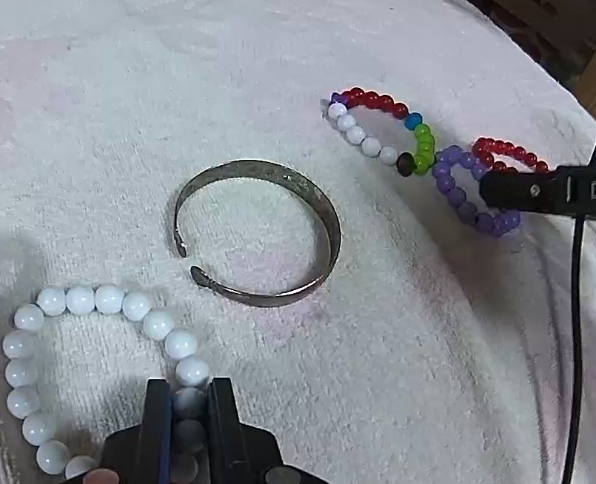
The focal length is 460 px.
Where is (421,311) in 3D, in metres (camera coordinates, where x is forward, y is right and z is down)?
(0.169, 0.048, 0.025)

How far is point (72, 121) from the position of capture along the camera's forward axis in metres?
0.179

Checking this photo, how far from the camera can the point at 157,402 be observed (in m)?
0.099

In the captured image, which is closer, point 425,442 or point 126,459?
point 126,459

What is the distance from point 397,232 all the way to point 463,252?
35 millimetres

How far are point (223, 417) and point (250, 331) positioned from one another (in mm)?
50

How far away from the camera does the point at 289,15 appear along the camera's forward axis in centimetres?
30.9

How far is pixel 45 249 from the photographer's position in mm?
139

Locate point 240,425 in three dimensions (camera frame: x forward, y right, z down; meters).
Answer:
(0.092, -0.011, 0.039)

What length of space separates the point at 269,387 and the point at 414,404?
5.1 centimetres

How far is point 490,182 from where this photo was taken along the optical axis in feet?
0.717

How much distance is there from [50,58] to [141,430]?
0.685ft

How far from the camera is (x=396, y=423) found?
0.457 ft

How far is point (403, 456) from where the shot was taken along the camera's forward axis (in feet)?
0.437

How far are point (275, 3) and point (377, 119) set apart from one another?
0.151m

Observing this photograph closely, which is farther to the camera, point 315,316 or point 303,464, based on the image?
point 315,316

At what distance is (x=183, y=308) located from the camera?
14.1 centimetres

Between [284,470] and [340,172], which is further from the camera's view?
[340,172]

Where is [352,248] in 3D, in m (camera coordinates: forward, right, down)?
(0.177, 0.021, 0.002)

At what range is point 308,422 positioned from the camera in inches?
5.16

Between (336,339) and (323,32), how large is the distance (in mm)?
236

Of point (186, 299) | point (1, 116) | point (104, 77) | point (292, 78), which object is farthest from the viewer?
point (292, 78)

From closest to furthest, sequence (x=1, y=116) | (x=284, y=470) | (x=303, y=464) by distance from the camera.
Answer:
(x=284, y=470), (x=303, y=464), (x=1, y=116)
